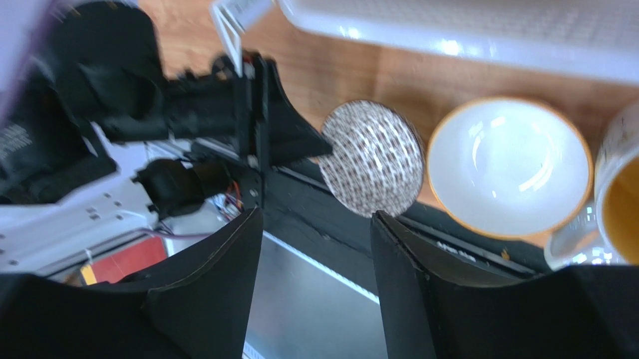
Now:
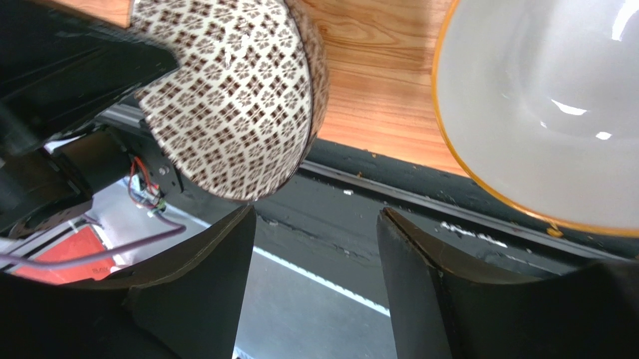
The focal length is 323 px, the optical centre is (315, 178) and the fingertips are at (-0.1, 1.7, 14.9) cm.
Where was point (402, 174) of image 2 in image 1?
[417, 212]
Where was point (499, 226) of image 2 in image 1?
[473, 249]
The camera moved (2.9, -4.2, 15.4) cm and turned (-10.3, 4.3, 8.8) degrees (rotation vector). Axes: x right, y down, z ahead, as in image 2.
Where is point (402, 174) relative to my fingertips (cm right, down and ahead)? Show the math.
Same point in image 1: (417, 212)
Lens distortion: small
Corrected for the turn = (417, 212) rotated by (10.3, -4.3, -8.8) degrees = (391, 140)
Disparity in y = 140 - 174 = -34 px
Pixels from centre = 140 - 178 = -38 px
Depth = (focal length * move down - pixels from centre * move ahead) / disparity = (323 * (-4.2) - (-38) * 15.4) / (-34) = (-1356.6 - (-585.2)) / (-34) = -771.4 / (-34) = 22.7 cm
Right of the camera = (x - centre x) * depth / focal length = (402 - 315) * 22.7 / 323 = 6.1 cm
Down from the camera = (y - centre y) * depth / focal length = (174 - 178) * 22.7 / 323 = -0.3 cm
From the fingertips = (right, down, depth) - fingertips = (6.1, -0.3, 22.7) - (-0.1, 1.7, 14.9) = (6.2, -2.0, 7.8) cm
Between the fingers? no
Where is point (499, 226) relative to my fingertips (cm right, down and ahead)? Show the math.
Same point in image 1: (473, 249)
Lens distortion: small
Corrected for the turn = (473, 249) rotated by (10.3, -4.3, -8.8) degrees = (446, 167)
Disparity in y = 167 - 226 = -59 px
Pixels from centre = 167 - 178 = -11 px
Depth = (focal length * move down - pixels from centre * move ahead) / disparity = (323 * (-4.2) - (-11) * 15.4) / (-59) = (-1356.6 - (-169.4)) / (-59) = -1187.2 / (-59) = 20.1 cm
Right of the camera = (x - centre x) * depth / focal length = (499 - 315) * 20.1 / 323 = 11.5 cm
Down from the camera = (y - centre y) * depth / focal length = (226 - 178) * 20.1 / 323 = 3.0 cm
From the fingertips = (right, down, depth) - fingertips = (11.5, 3.0, 20.1) - (-0.1, 1.7, 14.9) = (11.6, 1.3, 5.2) cm
Between the fingers? no
